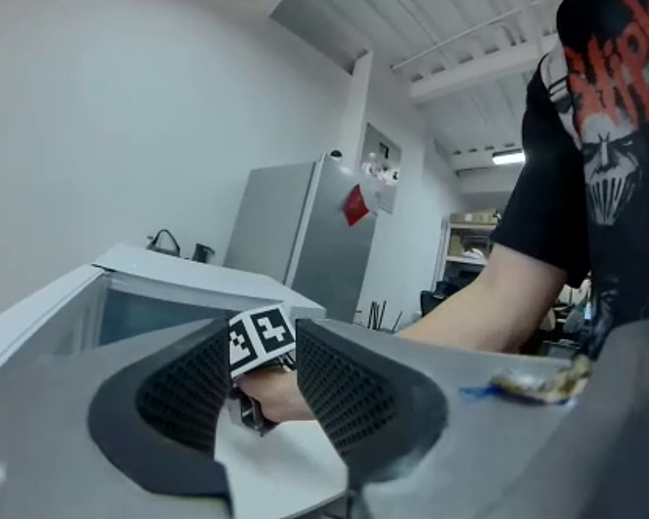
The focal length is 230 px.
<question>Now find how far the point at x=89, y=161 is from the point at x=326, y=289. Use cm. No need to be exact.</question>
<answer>138 centimeters</answer>
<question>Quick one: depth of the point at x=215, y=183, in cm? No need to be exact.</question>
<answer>127 centimeters</answer>
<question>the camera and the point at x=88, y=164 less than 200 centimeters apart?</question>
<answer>yes</answer>
